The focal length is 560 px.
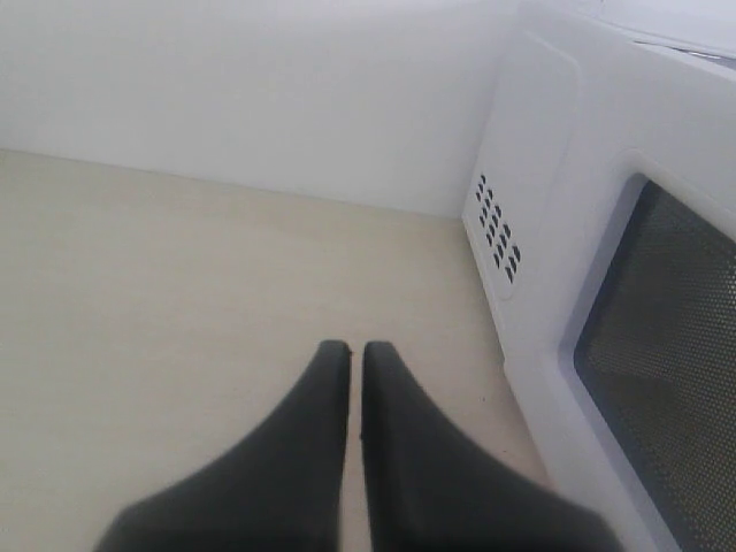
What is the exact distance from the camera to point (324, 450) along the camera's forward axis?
72mm

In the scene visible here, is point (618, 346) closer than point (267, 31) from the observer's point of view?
Yes

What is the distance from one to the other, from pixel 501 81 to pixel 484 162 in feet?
0.272

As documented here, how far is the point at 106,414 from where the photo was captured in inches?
14.13

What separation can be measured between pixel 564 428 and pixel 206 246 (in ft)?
1.188

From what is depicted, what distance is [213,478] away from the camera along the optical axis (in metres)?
0.065

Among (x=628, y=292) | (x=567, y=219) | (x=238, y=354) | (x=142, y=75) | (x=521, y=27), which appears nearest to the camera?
(x=628, y=292)

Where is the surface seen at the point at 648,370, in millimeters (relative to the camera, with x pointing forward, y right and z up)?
(287, 142, -61)

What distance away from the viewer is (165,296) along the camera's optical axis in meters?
0.475

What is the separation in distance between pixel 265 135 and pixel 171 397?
13.87 inches

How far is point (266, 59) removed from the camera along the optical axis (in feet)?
1.971

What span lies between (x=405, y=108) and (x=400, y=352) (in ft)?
0.953

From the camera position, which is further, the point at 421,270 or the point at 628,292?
the point at 421,270

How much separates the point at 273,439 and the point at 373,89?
22.53 inches

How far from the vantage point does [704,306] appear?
9.89 inches

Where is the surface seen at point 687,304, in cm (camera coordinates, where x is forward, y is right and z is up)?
(26.3, 14.8, -2.5)

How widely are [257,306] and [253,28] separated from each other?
29.5 centimetres

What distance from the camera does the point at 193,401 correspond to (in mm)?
378

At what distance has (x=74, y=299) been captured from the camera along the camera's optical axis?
453mm

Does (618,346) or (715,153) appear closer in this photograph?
(715,153)

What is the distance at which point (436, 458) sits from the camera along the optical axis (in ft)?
0.227

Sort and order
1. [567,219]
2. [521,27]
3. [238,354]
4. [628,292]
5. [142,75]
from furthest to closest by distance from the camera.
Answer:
[142,75], [521,27], [238,354], [567,219], [628,292]

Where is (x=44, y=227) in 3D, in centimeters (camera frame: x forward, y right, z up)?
(54.1, -30.4, 2.2)
